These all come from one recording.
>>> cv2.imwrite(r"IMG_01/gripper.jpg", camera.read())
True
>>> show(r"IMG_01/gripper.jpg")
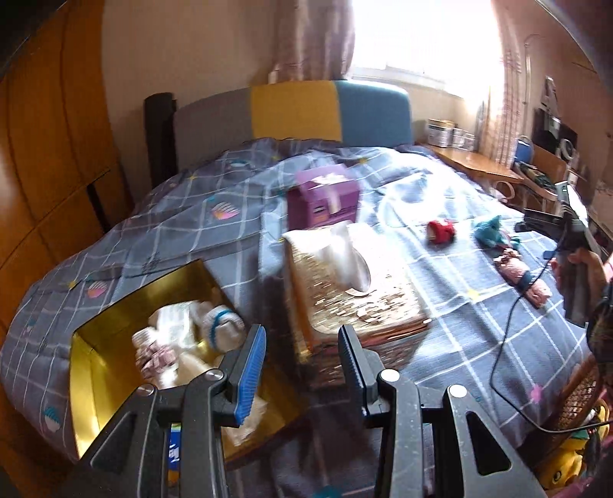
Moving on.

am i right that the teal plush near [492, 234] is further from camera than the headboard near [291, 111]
No
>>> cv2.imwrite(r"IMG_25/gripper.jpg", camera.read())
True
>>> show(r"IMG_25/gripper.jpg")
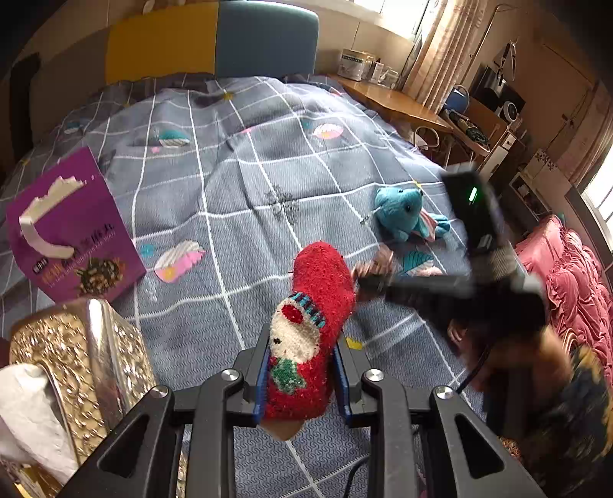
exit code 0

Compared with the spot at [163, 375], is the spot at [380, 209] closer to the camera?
No
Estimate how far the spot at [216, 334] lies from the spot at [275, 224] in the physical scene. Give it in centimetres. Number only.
15.6
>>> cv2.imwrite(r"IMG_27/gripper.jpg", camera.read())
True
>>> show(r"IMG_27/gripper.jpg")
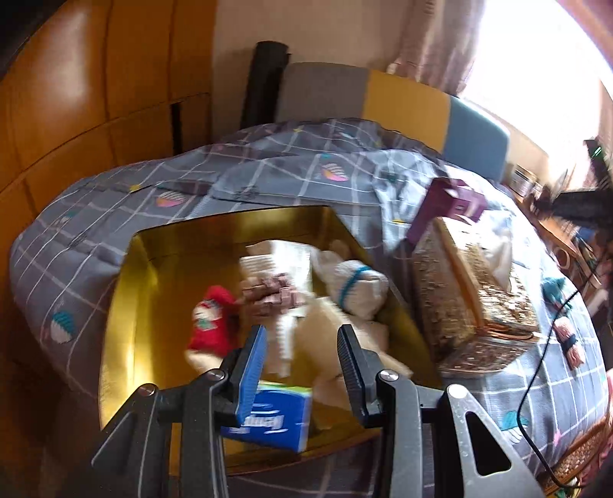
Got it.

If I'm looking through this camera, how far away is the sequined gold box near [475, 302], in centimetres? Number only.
15.7
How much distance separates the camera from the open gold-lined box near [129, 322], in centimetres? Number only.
20.6
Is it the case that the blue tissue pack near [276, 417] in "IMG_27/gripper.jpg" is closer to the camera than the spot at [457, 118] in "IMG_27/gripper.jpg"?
Yes
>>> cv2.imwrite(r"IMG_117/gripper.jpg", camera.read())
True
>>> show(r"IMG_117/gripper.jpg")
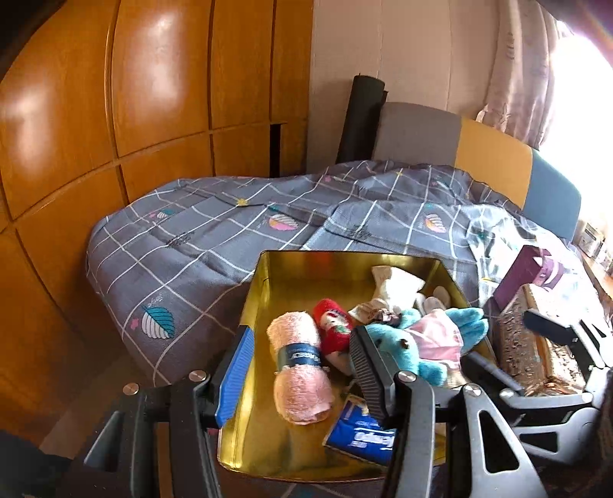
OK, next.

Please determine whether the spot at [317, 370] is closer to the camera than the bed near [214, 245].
Yes
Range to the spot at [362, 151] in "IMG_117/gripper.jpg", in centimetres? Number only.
103.9
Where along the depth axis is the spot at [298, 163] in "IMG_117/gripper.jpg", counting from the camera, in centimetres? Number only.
134.9
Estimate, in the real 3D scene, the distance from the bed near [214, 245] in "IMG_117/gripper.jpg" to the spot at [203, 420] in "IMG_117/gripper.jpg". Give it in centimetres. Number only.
39.9
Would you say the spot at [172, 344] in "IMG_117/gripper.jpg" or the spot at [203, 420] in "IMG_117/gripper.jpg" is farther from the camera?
spot at [172, 344] in "IMG_117/gripper.jpg"
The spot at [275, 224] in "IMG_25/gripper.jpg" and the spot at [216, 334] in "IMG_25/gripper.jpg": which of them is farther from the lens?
spot at [275, 224] in "IMG_25/gripper.jpg"
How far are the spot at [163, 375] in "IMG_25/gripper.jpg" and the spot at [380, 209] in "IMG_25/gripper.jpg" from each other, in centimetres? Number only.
33.2
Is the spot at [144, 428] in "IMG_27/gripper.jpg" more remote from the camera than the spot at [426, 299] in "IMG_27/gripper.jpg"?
No
